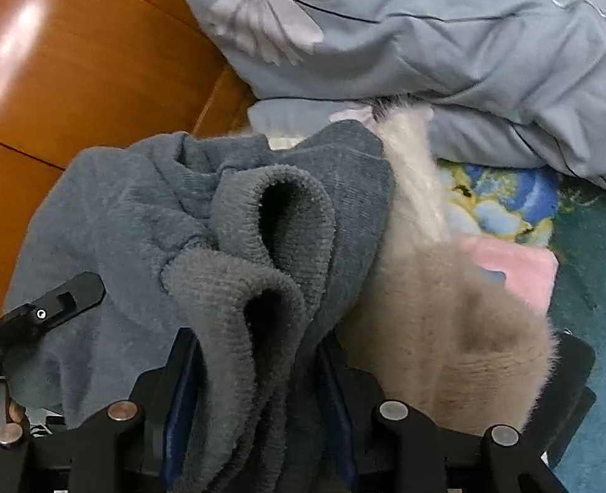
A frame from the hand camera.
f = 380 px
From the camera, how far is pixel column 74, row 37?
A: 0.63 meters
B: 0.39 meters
B
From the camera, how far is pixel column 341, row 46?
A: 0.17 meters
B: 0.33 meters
B
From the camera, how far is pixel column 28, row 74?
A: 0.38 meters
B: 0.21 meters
A
